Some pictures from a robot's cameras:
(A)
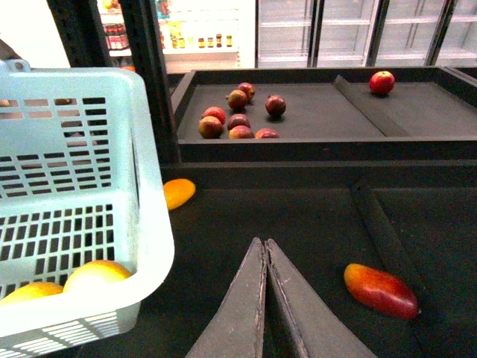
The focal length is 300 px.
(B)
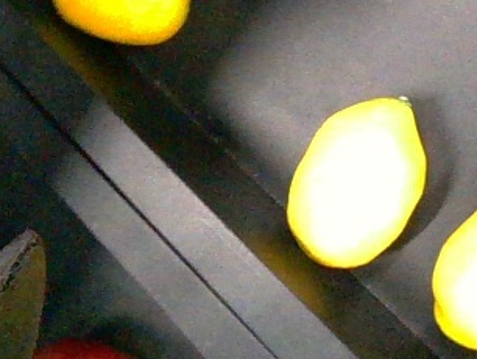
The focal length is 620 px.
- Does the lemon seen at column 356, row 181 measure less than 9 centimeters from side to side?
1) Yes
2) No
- 1) Yes
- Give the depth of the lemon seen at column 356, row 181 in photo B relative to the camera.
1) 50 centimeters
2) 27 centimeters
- 2) 27 centimeters
